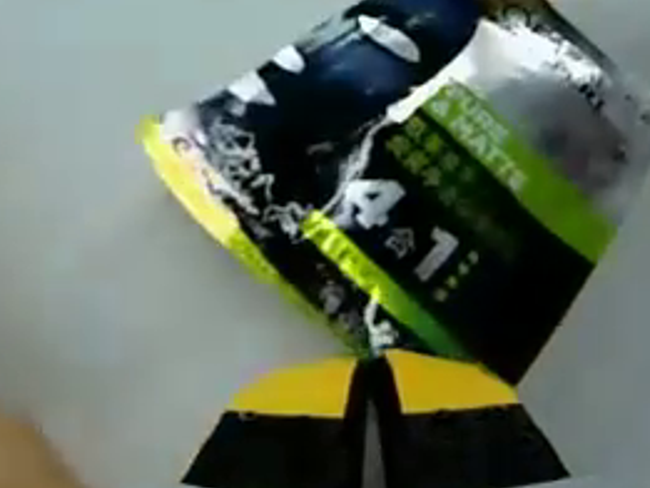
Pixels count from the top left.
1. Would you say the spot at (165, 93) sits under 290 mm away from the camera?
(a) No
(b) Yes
b
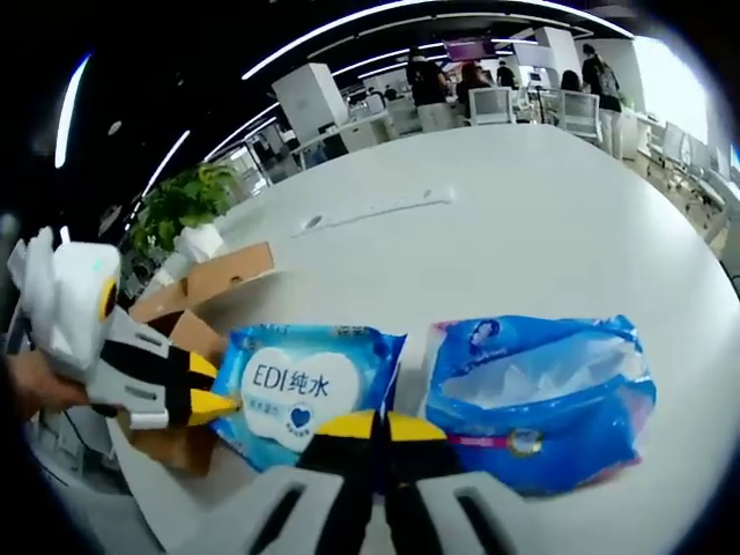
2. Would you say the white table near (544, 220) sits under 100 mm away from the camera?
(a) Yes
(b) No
b
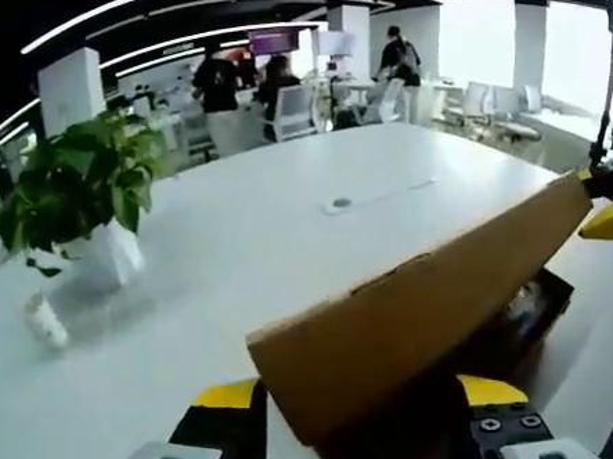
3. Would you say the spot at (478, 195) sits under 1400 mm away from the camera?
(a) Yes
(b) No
a
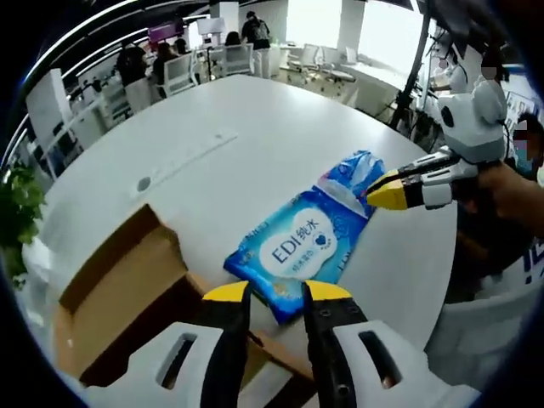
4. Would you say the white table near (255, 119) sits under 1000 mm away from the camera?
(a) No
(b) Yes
b
